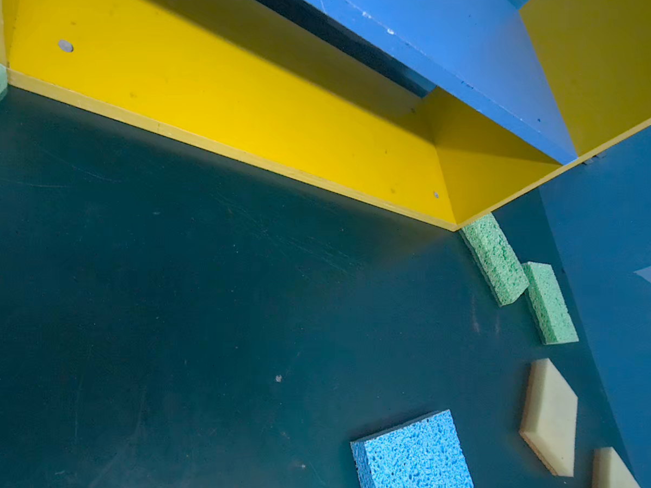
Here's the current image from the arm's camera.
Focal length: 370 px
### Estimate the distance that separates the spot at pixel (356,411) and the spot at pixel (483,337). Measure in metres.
I get 0.234 metres.

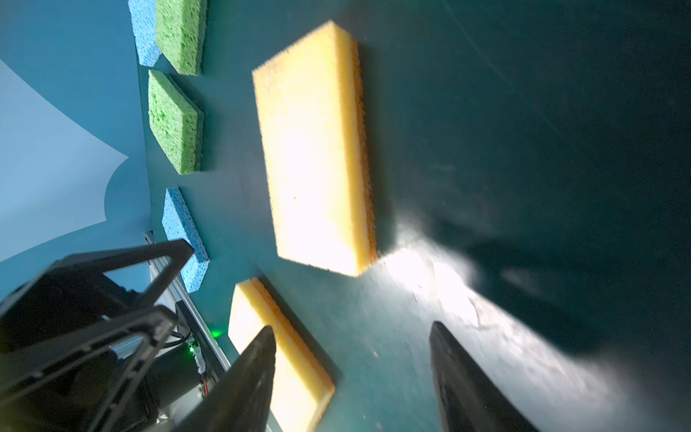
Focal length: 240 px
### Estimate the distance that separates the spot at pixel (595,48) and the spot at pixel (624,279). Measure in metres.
I get 0.069 metres.

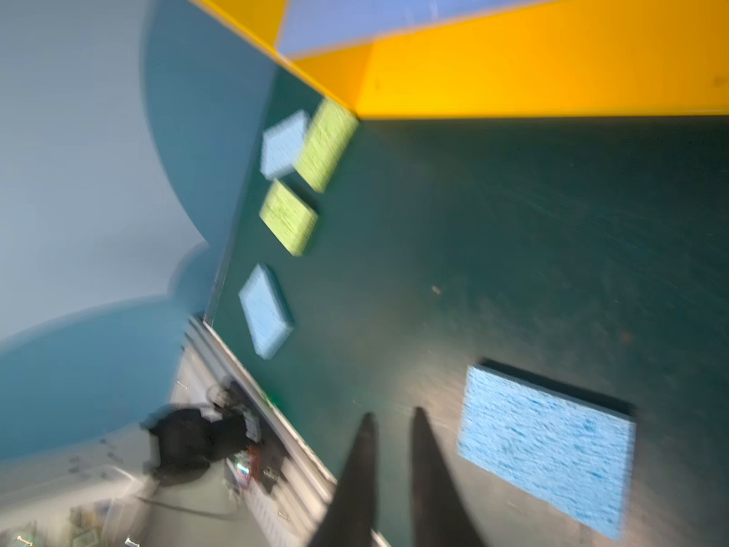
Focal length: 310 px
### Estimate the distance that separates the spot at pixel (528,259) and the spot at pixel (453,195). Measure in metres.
I get 0.104 metres.

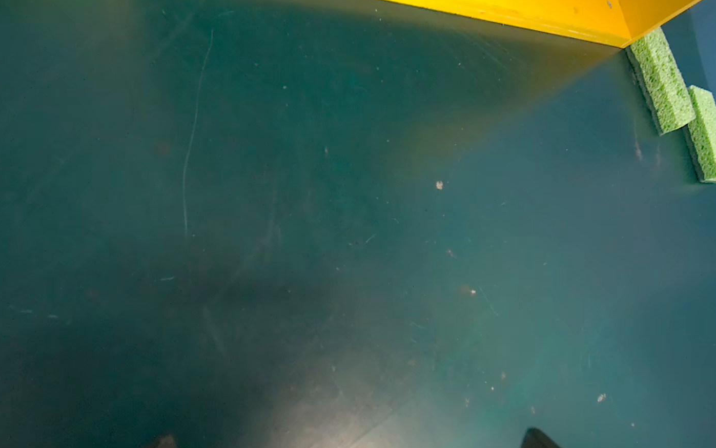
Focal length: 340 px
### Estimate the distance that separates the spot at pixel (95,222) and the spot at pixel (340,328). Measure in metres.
I get 0.102 metres.

